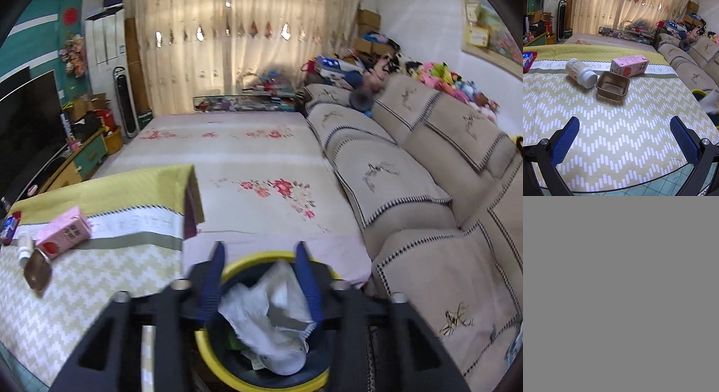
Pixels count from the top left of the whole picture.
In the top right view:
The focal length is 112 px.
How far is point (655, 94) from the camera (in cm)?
31.2
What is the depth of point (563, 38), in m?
2.129
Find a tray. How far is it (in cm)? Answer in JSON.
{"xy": [612, 86], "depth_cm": 28.9}
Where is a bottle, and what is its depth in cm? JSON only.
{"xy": [581, 73], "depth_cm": 24.9}
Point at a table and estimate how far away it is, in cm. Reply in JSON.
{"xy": [606, 131], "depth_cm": 19.8}
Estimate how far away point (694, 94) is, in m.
0.492
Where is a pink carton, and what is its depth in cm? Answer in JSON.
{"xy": [630, 66], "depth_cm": 30.1}
